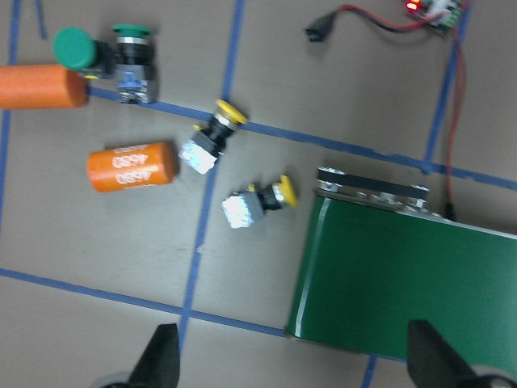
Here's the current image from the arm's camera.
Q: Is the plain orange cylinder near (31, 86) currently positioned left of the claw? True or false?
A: True
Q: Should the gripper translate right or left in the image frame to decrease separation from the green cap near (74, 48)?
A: Left
